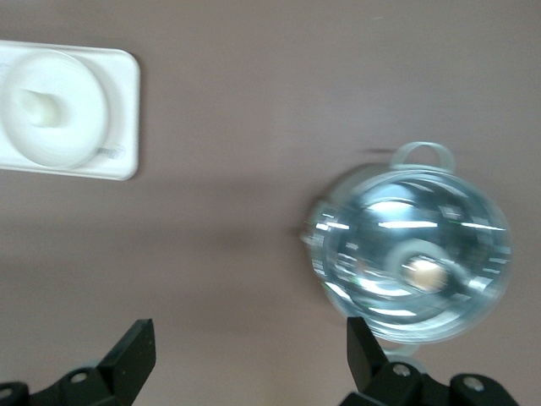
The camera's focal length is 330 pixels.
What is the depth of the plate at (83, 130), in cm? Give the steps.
Real span ≈ 19.9 cm
Edges: (54, 51), (54, 167)
Apparent span = 167 - 51 = 116 px
Depth = focal length · real span / apparent span = 330 · 19.9 / 116 = 56.6 cm
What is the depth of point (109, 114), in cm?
56.6
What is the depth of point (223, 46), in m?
0.535
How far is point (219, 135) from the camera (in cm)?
56.0
